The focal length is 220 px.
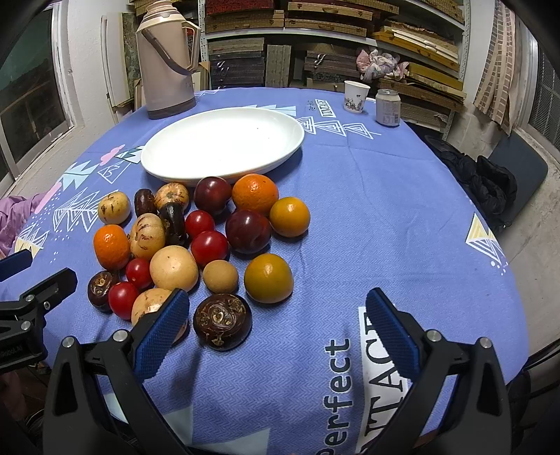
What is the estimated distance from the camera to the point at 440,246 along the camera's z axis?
0.201 meters

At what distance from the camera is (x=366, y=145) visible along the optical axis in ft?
1.158

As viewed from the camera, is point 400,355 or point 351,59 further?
point 351,59

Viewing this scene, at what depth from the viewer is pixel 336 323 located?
0.497 feet

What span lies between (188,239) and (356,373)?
184 mm

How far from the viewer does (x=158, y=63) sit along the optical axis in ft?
1.226

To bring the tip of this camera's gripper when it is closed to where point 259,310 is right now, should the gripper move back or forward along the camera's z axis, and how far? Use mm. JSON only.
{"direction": "forward", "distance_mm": 31}

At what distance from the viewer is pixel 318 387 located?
116 mm

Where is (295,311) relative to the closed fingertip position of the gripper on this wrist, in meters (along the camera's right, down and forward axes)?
(0.013, 0.026, 0.030)

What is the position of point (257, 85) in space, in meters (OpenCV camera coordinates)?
(-0.138, -1.021, 1.268)

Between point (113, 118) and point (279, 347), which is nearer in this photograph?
point (279, 347)

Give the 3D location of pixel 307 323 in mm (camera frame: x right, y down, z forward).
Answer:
(23, 71, 152)

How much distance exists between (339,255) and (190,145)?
0.304 meters

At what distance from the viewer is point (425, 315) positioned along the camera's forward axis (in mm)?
149

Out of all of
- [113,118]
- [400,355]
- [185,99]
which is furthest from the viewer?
[113,118]

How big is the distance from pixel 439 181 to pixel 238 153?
0.346 m

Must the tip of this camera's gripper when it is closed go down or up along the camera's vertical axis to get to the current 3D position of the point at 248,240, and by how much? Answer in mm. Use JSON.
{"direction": "up", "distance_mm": 28}

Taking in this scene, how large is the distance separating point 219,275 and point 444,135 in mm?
1955

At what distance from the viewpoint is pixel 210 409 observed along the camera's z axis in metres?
0.102

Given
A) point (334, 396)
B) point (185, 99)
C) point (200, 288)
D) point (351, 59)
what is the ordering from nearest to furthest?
point (334, 396) → point (200, 288) → point (185, 99) → point (351, 59)

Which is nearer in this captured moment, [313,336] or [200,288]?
[313,336]

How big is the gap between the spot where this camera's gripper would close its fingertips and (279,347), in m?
0.048

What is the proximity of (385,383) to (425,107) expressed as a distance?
169.7cm

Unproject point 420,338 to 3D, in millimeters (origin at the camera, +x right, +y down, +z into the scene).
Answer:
(55, 42, 61)

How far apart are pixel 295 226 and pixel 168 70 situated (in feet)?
1.841

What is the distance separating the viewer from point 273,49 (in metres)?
1.060

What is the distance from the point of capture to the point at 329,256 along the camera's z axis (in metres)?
0.195
